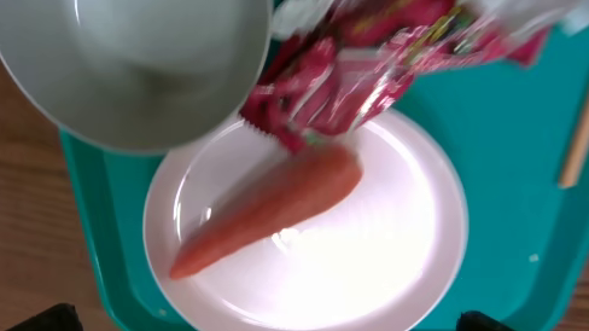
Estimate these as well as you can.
Question: Range to the surface at (389, 128)?
Answer: 212 mm.

Question: More than 300 mm between the camera and the surface at (453, 51)?
Answer: No.

Question: depth of the surface at (436, 183)
Answer: 225 mm.

Question: Determine whether the surface at (152, 121) is located at a distance greater than 280 mm from the camera.
Answer: No.

